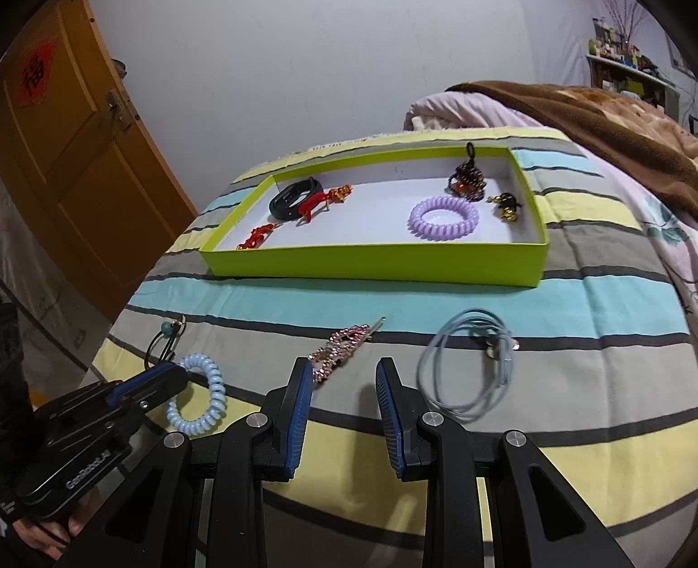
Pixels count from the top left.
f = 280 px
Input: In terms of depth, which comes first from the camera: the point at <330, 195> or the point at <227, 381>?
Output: The point at <227, 381>
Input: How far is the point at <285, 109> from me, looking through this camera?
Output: 1.052 m
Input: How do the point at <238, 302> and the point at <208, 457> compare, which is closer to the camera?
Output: The point at <208, 457>
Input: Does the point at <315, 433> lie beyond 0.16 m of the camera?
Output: No
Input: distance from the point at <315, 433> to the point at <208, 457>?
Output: 0.072 m
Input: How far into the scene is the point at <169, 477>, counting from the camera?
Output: 0.048 m
